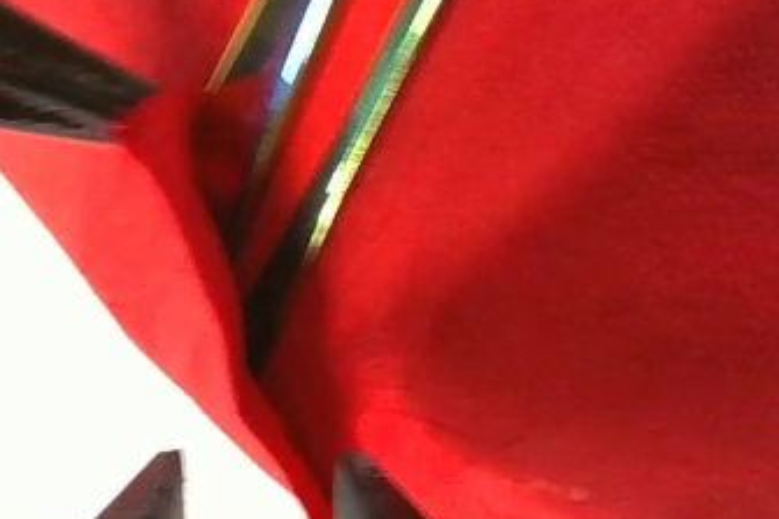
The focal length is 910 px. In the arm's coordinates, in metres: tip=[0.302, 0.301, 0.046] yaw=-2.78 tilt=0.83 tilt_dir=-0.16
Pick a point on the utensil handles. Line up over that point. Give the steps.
Utensil handles: pixel (387, 57)
Where the gripper would land: (382, 391)
Error right in the picture: about 0.000 m
Error up in the picture: about 0.061 m
Picture right, in the arm's axes = (cos(yaw), sin(yaw)) = (cos(-2.78), sin(-2.78)) = (-0.935, -0.354)
Picture up, in the arm's axes = (-sin(yaw), cos(yaw)) = (0.354, -0.935)
Move = error right * picture right + error up * picture up = 0.000 * (-0.935, -0.354) + 0.061 * (0.354, -0.935) = (0.022, -0.057) m
Target = tip + move = (0.302, 0.301) + (0.022, -0.057) = (0.324, 0.244) m
Distance to move = sqrt(0.022^2 + (-0.057)^2) = 0.061 m
Lined up already (within 0.02 m)? 0.061 >= 0.02, so no
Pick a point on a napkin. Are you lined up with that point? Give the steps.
Napkin: pixel (631, 266)
Where the gripper would land: (382, 391)
Error right in the picture: about 0.042 m
Error up in the picture: about 0.038 m
Picture right, in the arm's axes = (cos(yaw), sin(yaw)) = (cos(-2.78), sin(-2.78)) = (-0.935, -0.354)
Picture up, in the arm's axes = (-sin(yaw), cos(yaw)) = (0.354, -0.935)
Move = error right * picture right + error up * picture up = 0.042 * (-0.935, -0.354) + 0.038 * (0.354, -0.935) = (-0.026, -0.050) m
Target = tip + move = (0.302, 0.301) + (-0.026, -0.050) = (0.276, 0.251) m
Distance to move = sqrt((-0.026)^2 + (-0.050)^2) = 0.056 m
Lined up (within 0.02 m)? 0.056 >= 0.02, so no
